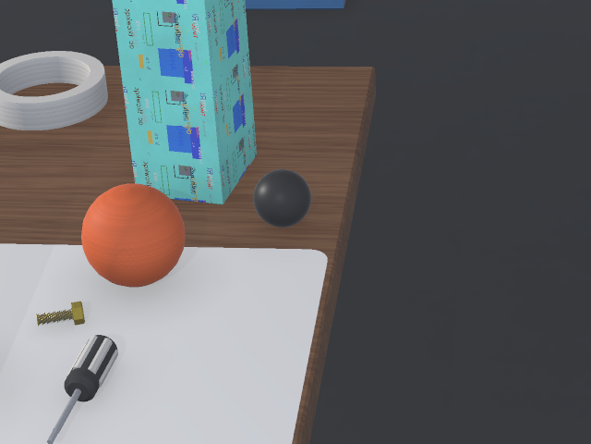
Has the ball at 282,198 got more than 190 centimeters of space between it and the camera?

no

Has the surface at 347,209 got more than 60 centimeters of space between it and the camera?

yes

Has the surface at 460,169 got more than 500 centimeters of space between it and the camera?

no

